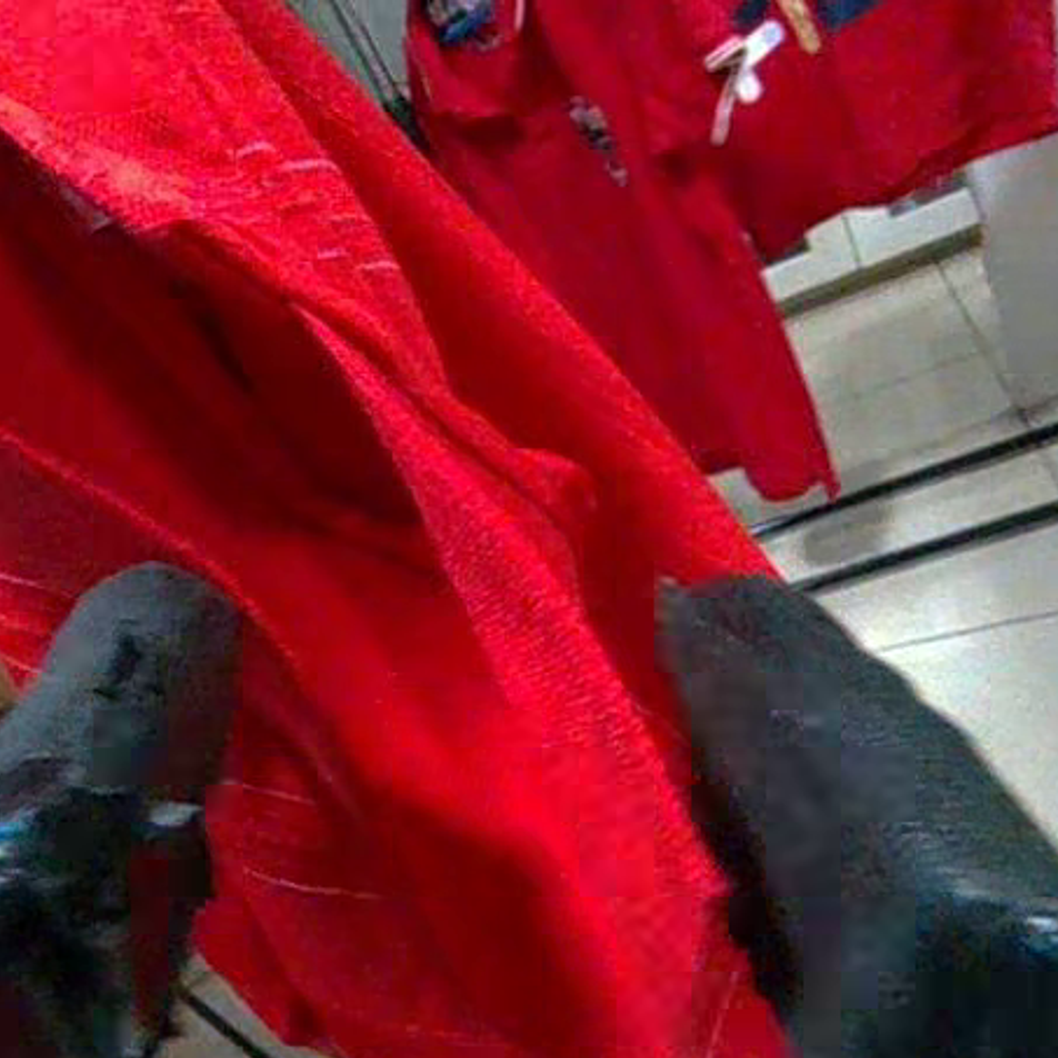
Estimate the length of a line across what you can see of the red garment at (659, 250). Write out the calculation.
Actual size ≈ 51.6 cm
Opposite edges: (482, 43), (826, 447)
Size in the image = √((826 − 482)² + (447 − 43)²) = 531 px
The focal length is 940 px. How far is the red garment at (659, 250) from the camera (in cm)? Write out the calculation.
Distance = focal length × actual size / size in the image = 940 × 51.6 / 531 = 91.3 cm
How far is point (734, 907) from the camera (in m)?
0.07
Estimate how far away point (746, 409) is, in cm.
90.7
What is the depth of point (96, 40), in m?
0.10
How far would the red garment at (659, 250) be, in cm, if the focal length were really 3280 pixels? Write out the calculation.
Distance = focal length × actual size / size in the image = 3280 × 51.6 / 531 = 318.7 cm
